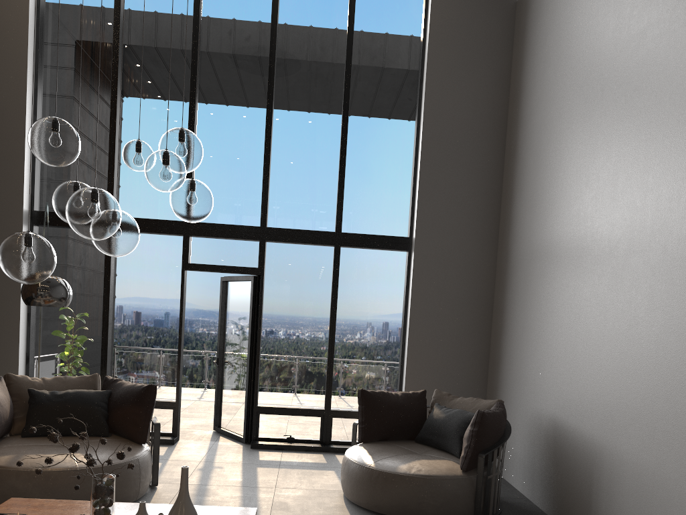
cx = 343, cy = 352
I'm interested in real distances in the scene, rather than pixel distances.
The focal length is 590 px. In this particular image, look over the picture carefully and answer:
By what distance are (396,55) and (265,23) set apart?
1.52m

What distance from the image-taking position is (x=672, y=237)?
3.44 m

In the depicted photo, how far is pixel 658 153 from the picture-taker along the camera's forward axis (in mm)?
3632

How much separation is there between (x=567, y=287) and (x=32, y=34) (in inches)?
241

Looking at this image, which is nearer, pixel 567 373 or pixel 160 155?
pixel 160 155

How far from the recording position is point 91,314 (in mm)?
6711

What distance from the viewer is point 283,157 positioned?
22.1ft

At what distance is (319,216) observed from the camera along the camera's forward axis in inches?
267

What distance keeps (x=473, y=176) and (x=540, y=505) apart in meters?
3.65

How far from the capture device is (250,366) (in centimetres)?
683

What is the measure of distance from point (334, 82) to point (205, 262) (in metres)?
2.54

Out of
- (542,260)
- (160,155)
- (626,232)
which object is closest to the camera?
(160,155)

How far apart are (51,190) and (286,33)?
3.19m

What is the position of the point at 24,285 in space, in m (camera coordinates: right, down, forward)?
(-2.14, -0.45, 3.94)

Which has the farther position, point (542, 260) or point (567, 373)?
point (542, 260)

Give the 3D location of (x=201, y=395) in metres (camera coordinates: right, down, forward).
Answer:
(-2.54, 0.77, 10.50)

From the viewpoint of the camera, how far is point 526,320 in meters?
5.65

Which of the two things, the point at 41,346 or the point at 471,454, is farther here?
the point at 41,346

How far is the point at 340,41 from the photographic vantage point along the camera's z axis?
21.9 feet

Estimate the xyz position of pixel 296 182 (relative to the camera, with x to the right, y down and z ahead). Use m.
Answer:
(-0.54, -1.97, 6.75)

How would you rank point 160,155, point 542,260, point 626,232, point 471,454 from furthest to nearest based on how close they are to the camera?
1. point 542,260
2. point 471,454
3. point 626,232
4. point 160,155

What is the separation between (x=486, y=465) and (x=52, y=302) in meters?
3.55

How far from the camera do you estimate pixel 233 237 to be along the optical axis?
6.65 m
